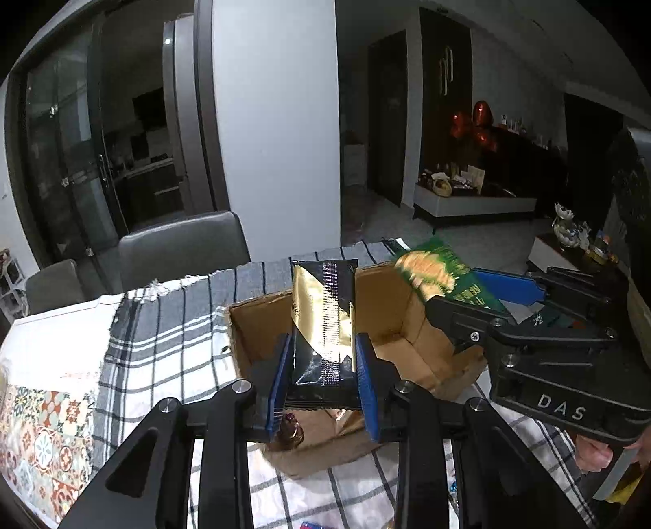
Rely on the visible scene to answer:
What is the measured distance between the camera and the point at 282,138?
1079mm

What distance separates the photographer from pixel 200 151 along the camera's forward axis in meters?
1.065

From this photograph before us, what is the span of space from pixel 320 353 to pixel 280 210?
1280 millimetres

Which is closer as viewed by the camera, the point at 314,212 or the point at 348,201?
the point at 314,212

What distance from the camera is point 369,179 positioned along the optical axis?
331.4cm

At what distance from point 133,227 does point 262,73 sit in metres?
2.817

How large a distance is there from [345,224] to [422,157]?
1.122 metres

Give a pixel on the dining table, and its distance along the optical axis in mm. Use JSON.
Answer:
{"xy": [171, 342], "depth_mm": 378}

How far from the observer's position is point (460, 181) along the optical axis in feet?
6.741

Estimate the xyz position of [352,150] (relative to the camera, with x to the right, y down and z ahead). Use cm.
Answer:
(41.1, -172.3, 308.5)

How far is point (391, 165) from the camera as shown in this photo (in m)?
2.669

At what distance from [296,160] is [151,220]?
8.579 ft

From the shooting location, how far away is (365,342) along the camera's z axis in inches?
4.33

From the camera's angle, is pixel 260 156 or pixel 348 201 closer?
pixel 260 156

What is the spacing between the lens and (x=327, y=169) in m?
1.241

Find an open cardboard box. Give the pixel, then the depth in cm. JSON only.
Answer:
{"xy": [407, 321], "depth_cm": 35.0}

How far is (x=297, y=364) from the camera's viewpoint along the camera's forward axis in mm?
109

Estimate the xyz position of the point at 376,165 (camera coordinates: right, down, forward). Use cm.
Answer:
(70.7, -147.0, 300.6)

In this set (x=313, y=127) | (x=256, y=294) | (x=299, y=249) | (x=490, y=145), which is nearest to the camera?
(x=256, y=294)

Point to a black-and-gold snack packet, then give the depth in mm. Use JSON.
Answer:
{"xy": [323, 321], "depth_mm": 123}
